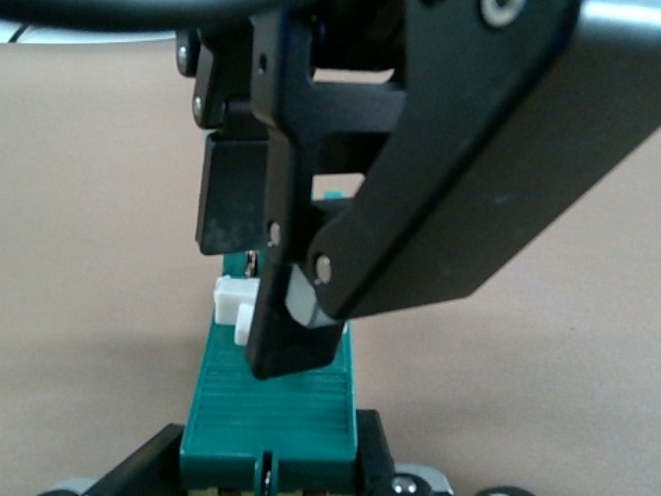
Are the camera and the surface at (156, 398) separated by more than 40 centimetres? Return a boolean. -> false
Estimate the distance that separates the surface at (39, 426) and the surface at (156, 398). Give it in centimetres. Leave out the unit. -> 3.5
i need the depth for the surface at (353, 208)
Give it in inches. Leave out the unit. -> 3.9
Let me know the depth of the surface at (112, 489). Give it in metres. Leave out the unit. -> 0.112
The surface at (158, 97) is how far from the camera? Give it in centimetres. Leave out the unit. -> 41.7
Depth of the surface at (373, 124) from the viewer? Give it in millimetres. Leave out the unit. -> 119
